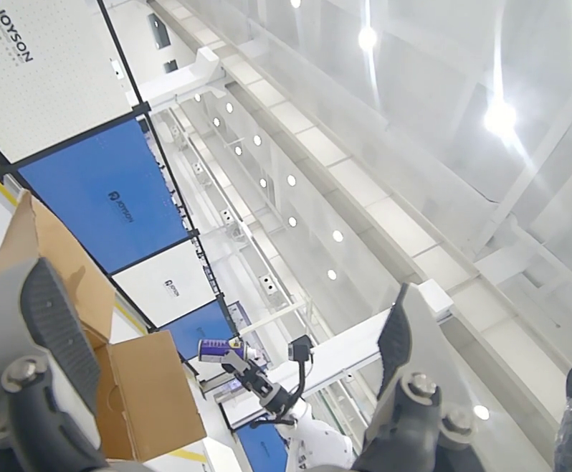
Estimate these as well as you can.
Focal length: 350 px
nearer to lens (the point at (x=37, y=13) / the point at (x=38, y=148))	The point at (x=37, y=13).
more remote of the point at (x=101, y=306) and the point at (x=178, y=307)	The point at (x=178, y=307).
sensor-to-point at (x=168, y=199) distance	3.10 m.
